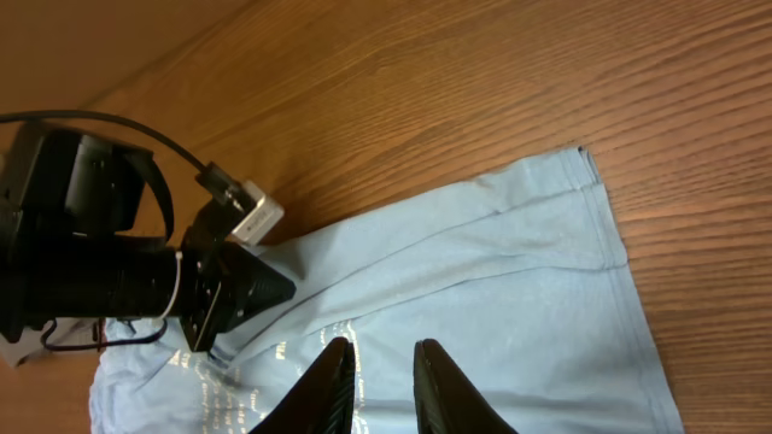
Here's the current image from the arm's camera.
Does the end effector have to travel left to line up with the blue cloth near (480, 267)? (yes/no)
No.
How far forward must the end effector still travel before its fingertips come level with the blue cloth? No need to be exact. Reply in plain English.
The fingertips would come level with the blue cloth after a forward move of 22 centimetres.
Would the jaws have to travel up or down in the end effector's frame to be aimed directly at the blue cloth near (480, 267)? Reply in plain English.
To aim directly at the blue cloth near (480, 267), the end effector must shift, in its own frame, down.
